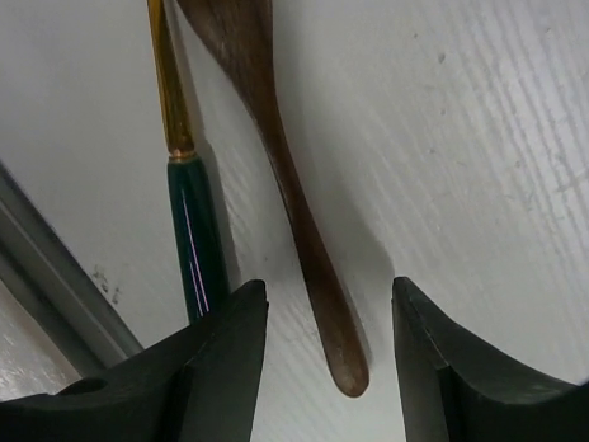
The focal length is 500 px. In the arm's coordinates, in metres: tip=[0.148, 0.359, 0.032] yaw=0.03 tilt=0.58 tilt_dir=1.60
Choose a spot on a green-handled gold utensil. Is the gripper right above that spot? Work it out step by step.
Green-handled gold utensil: at (205, 274)
Going straight down, the gripper lands at: (329, 281)
Error right in the picture ≈ -0.037 m
Error up in the picture ≈ 0.004 m
Picture right, in the arm's axes = (cos(yaw), sin(yaw)) = (cos(0.03), sin(0.03)) = (1.000, 0.030)
Picture up, in the arm's axes = (-sin(yaw), cos(yaw)) = (-0.030, 1.000)
Move = error right × picture right + error up × picture up = -0.037 × (1.000, 0.030) + 0.004 × (-0.030, 1.000) = (-0.037, 0.003) m
New position = tip + move = (0.148, 0.359) + (-0.037, 0.003) = (0.111, 0.362) m
Distance to move = √((-0.037)² + 0.003²) = 0.037 m
Lined up (within 0.02 m)? 0.037 ≥ 0.02, so no
